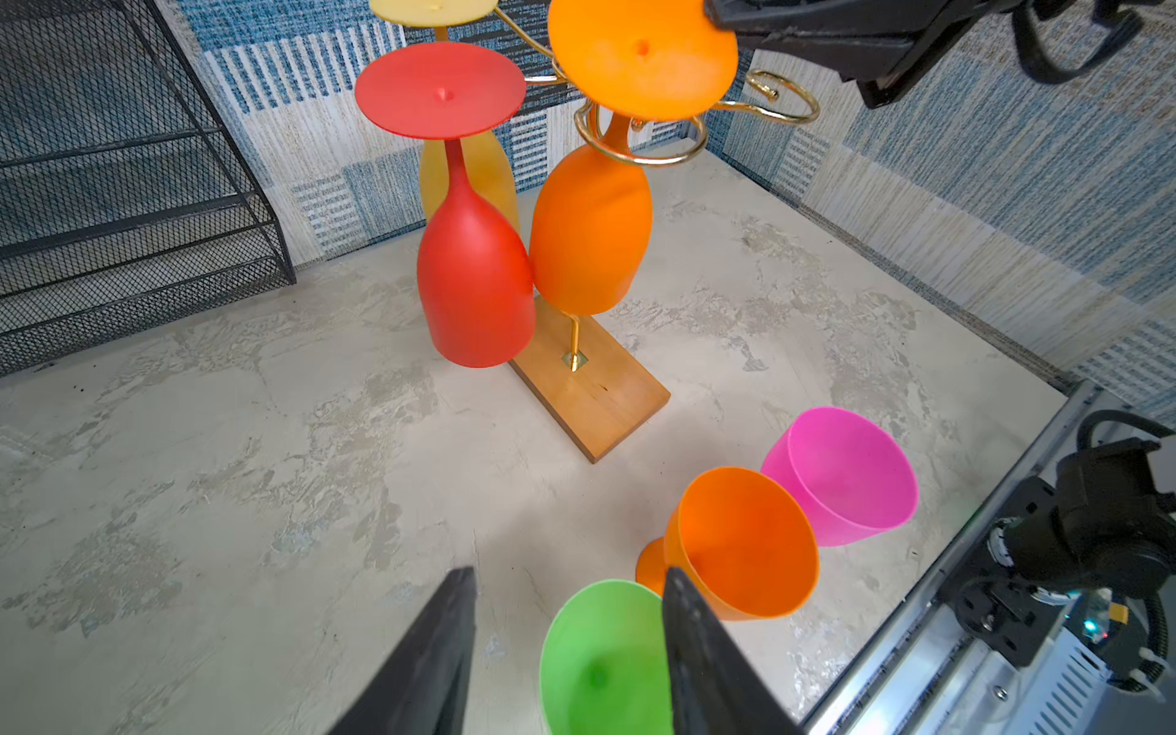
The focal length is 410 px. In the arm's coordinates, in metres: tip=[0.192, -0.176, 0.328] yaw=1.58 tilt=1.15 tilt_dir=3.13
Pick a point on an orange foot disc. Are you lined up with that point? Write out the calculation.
Orange foot disc: pixel (647, 57)
Where the gripper would land if lowered vertically: (550, 662)
Gap right in the picture ≈ 0.034 m
Gap up in the picture ≈ 0.165 m
Picture right, in the arm's axes = (cos(yaw), sin(yaw)) = (cos(1.58), sin(1.58)) = (-0.009, 1.000)
Picture up, in the arm's axes = (-sin(yaw), cos(yaw)) = (-1.000, -0.009)
Move = gap right × picture right + gap up × picture up = 0.034 × (-0.009, 1.000) + 0.165 × (-1.000, -0.009) = (-0.165, 0.033) m
New position = tip + move = (0.192, -0.176) + (-0.165, 0.033) = (0.027, -0.143) m
Length of the move = √((-0.165)² + 0.033²) = 0.168 m
Lined up (within 0.02 m)? 0.168 ≥ 0.02, so no
